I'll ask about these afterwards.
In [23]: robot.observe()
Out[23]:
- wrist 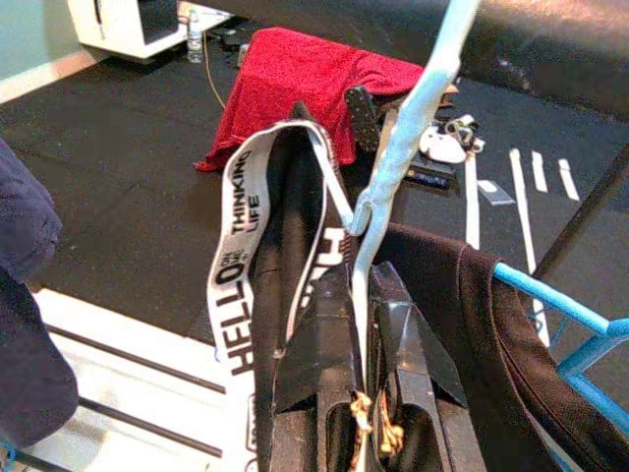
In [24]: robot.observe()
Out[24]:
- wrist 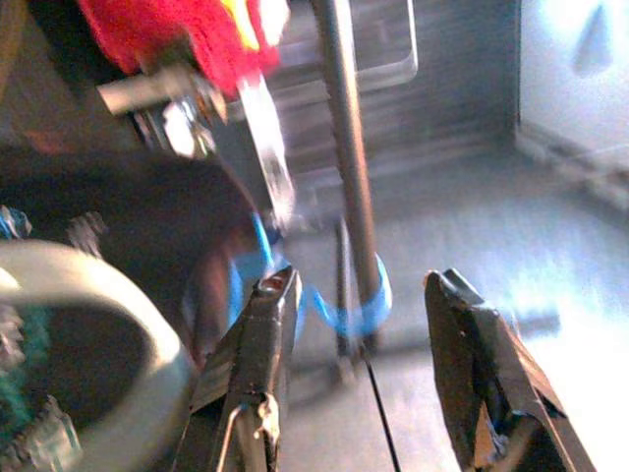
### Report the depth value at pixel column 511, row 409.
approximately 0.062 meters

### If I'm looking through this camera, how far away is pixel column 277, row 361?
approximately 0.072 meters

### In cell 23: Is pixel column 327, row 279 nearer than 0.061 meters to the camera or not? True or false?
false

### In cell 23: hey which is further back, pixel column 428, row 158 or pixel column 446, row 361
pixel column 428, row 158

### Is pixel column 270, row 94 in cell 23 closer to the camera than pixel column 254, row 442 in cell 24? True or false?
false

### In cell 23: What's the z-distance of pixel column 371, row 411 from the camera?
approximately 0.070 meters

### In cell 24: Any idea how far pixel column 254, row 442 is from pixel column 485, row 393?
approximately 0.041 meters

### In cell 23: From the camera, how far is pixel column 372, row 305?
approximately 0.084 meters

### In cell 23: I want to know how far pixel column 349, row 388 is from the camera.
approximately 0.064 meters

